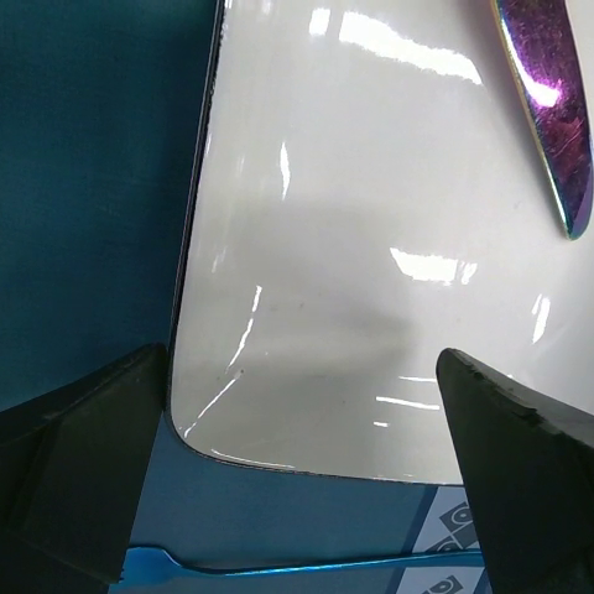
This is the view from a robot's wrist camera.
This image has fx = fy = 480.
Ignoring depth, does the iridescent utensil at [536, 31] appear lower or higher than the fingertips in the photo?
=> higher
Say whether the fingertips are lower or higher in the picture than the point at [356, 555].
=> higher
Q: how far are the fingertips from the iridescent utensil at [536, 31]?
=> 11.1 centimeters
